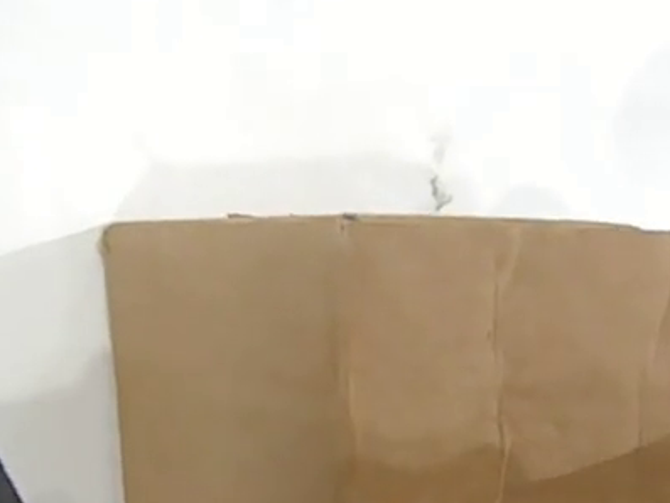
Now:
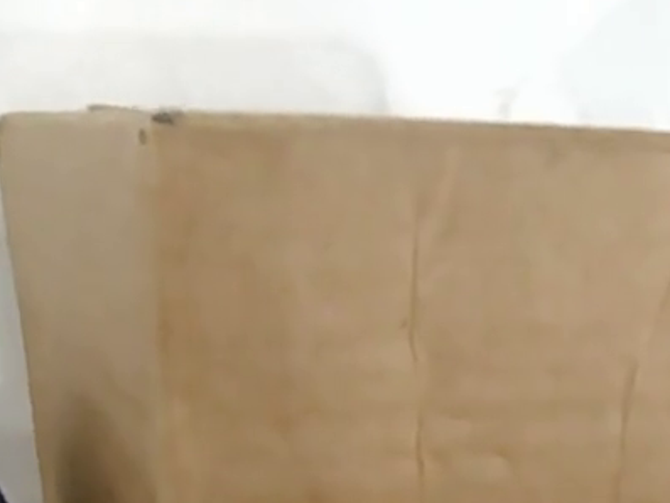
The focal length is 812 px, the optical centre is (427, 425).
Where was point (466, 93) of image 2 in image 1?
[402, 141]
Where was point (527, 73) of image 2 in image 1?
[457, 120]
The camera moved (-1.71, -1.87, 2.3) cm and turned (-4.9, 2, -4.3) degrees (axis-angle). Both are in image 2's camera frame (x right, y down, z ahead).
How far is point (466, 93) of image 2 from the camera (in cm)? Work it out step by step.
In image 1: (402, 141)
Lens distortion: small
With the camera's turn undone = (402, 141) rotated by (4.9, -2, 4.3) degrees = (397, 58)
Shift in x = 397 - 466 = -69 px
Pixels from centre = 397 - 427 = -30 px
Depth = (focal length · move right - pixels from centre · move ahead) / shift = (812 · (-1.71) - (-30) · 2.3) / (-69) = (-1388.52 - (-69)) / (-69) = -1319.52 / (-69) = 19.1 cm
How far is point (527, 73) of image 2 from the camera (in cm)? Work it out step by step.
In image 1: (457, 120)
Lens distortion: small
With the camera's turn undone = (457, 120) rotated by (4.9, -2, 4.3) degrees = (455, 41)
Shift in x = 455 - 527 = -72 px
Pixels from centre = 455 - 427 = 28 px
Depth = (focal length · move right - pixels from centre · move ahead) / shift = (812 · (-1.71) - 28 · 2.3) / (-72) = (-1388.52 - 64.4) / (-72) = -1452.92 / (-72) = 20.2 cm
